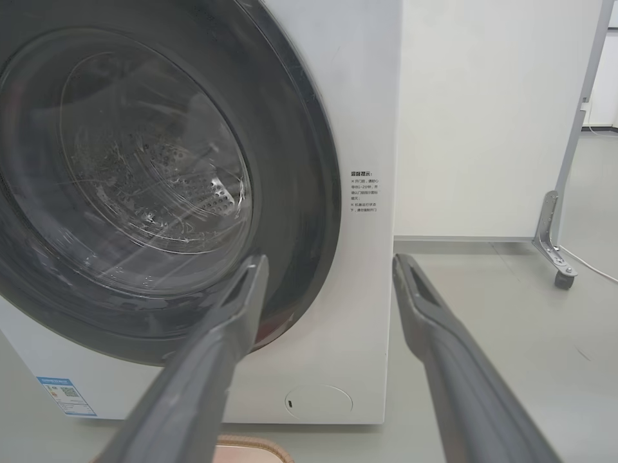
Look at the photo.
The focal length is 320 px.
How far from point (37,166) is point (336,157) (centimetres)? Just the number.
37.0
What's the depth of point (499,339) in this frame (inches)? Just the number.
27.6
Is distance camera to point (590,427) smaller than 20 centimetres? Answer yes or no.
no
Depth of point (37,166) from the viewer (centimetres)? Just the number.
42.0
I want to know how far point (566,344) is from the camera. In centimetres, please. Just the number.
65.4
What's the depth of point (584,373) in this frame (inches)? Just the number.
22.9
